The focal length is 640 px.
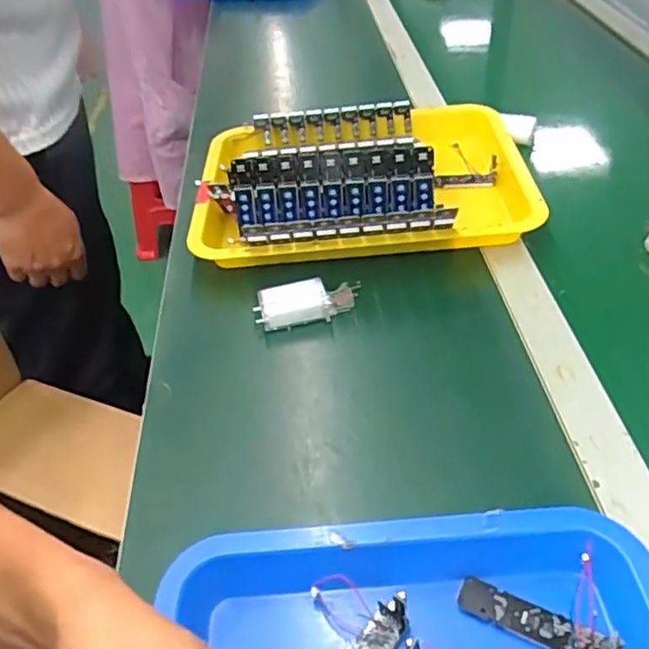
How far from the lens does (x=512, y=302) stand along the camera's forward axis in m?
0.550

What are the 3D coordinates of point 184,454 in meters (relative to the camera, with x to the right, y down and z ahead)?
(-0.101, 0.093, 0.458)

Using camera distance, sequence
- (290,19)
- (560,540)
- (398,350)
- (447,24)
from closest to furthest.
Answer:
1. (560,540)
2. (398,350)
3. (290,19)
4. (447,24)

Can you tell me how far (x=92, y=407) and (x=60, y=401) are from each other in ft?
0.177

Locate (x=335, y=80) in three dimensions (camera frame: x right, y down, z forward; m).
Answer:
(0.023, -0.533, 1.379)

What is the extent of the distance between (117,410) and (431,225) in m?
0.576

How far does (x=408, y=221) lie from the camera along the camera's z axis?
1.825 ft

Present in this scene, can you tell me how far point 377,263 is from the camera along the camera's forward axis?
0.608 meters

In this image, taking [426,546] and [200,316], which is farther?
[200,316]

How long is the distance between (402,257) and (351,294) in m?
0.086

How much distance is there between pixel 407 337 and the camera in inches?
21.05

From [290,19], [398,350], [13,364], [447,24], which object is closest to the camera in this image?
[398,350]

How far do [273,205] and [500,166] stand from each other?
242 mm

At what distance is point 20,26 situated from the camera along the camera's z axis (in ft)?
2.274

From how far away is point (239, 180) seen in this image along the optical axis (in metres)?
0.595

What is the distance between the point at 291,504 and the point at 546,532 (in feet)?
0.506

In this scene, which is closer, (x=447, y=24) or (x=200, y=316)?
(x=200, y=316)

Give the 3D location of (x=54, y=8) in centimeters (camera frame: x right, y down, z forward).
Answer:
(-30.5, -35.8, 69.8)

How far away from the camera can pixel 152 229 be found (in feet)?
6.378

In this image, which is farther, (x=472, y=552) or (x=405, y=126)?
(x=405, y=126)

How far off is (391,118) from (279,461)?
0.475m

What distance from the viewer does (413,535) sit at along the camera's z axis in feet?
1.182

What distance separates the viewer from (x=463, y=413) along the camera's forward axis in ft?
1.538
